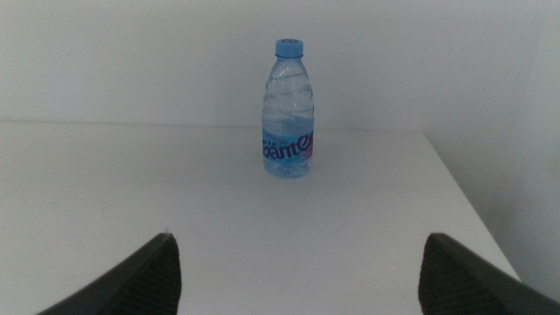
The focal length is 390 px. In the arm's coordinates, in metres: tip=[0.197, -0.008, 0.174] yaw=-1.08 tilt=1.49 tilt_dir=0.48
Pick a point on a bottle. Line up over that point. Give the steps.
Bottle: pixel (289, 108)
Spot straight below the gripper: below the picture
Offset right in the picture ≈ 0.007 m
Offset up in the picture ≈ 0.364 m
Picture right, in the arm's axes = (cos(yaw), sin(yaw)) = (cos(-1.08), sin(-1.08)) = (0.471, -0.882)
Picture up, in the arm's axes = (-sin(yaw), cos(yaw)) = (0.882, 0.471)
Move = offset right × picture right + offset up × picture up = 0.007 × (0.471, -0.882) + 0.364 × (0.882, 0.471) = (0.324, 0.165) m
Goal = tip + move = (0.197, -0.008) + (0.324, 0.165) = (0.521, 0.157) m
Distance to move = √(0.324² + 0.165²) = 0.364 m
Lined up to begin with (within 0.02 m)? 0.364 ≥ 0.02, so no
